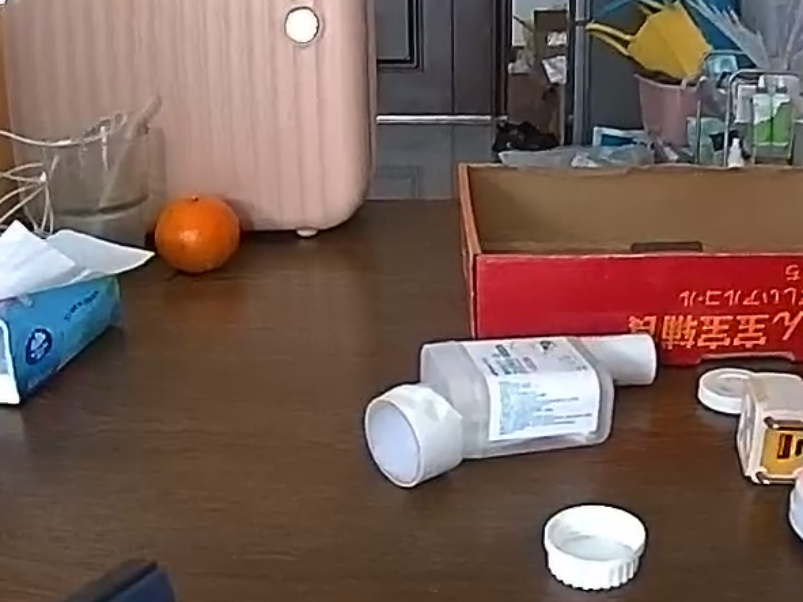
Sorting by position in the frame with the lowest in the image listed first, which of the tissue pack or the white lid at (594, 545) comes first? The white lid.
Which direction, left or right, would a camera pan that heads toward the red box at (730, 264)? Right.
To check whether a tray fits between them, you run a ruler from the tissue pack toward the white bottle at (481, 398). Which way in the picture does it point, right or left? Right.
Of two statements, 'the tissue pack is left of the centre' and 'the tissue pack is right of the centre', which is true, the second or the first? The first.
